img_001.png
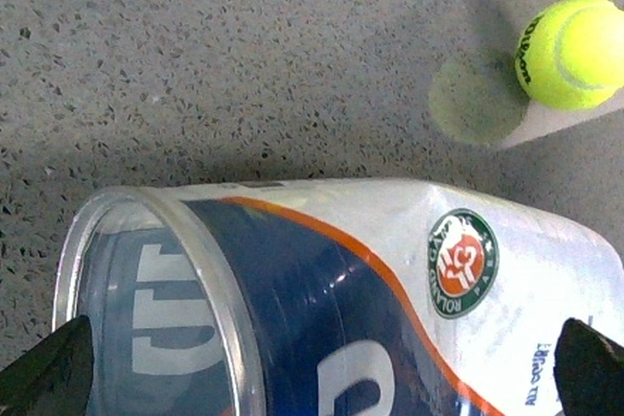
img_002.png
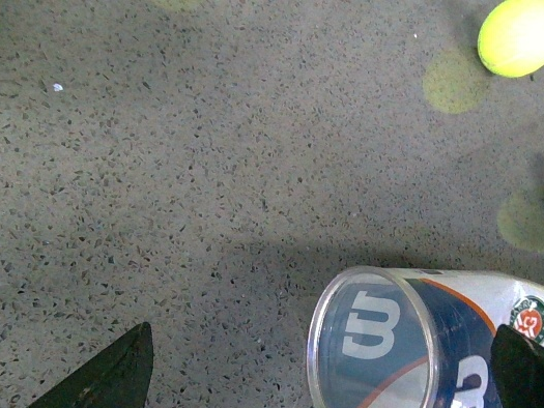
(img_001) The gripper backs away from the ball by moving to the left.
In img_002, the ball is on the right.
